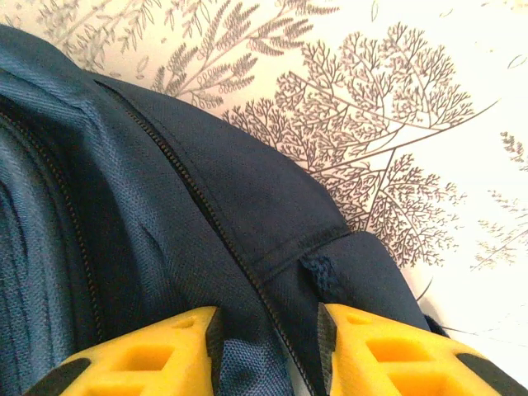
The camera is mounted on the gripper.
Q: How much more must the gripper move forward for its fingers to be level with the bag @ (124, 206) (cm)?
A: Something like 1.5cm.
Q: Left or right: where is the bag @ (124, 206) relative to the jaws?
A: The bag @ (124, 206)? left.
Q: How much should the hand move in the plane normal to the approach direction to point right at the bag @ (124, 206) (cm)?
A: Move 4.3cm left and 3.0cm up.
